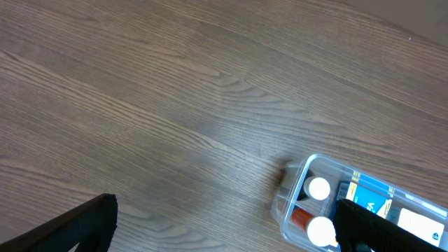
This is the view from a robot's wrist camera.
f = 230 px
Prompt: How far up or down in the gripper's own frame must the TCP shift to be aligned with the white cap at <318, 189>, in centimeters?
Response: down by 13.7cm

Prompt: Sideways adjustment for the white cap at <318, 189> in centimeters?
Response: right by 12.6cm

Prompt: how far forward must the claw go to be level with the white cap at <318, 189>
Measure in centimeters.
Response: 16.6cm

